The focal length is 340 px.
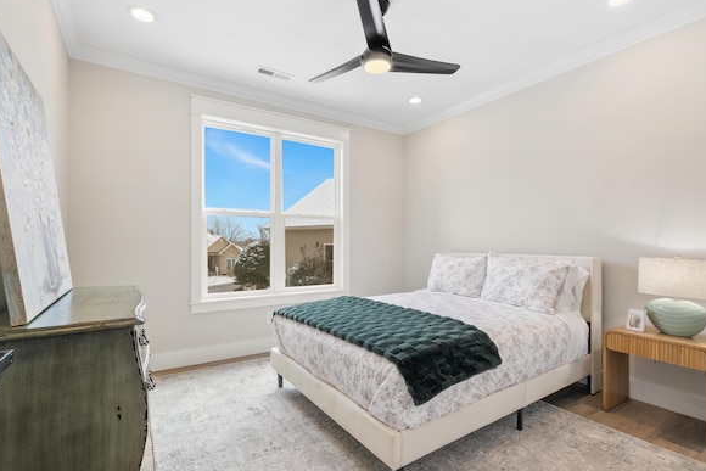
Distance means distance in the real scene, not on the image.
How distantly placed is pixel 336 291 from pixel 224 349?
146 cm

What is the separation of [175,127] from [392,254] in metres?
3.05

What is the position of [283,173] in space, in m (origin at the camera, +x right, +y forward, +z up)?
(-0.83, 4.15, 0.74)

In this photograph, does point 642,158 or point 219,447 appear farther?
point 642,158

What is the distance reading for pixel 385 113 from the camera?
450 centimetres

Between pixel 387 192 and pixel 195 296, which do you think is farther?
pixel 387 192

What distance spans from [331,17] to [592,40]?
2.16 meters

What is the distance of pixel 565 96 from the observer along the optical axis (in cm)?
317

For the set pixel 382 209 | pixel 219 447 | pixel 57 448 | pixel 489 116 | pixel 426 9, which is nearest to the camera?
pixel 57 448

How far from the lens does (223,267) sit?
377 centimetres

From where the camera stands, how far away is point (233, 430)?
2.28 meters

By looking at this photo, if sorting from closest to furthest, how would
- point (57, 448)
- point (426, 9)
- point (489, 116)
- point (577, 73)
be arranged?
point (57, 448)
point (426, 9)
point (577, 73)
point (489, 116)

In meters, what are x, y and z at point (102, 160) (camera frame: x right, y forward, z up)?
(-2.18, 3.10, 0.66)

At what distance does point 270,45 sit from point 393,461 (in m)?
3.15

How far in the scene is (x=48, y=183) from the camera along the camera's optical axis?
1.89 metres

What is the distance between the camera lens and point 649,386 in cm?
257

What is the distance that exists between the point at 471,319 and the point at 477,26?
2239 mm

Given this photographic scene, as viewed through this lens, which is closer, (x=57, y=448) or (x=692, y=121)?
(x=57, y=448)

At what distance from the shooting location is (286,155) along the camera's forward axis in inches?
165

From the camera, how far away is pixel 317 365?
2.29m

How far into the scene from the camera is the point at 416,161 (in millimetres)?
4828

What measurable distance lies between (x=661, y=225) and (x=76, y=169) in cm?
471

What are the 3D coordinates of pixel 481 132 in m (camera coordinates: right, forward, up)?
(1.48, 3.95, 1.18)
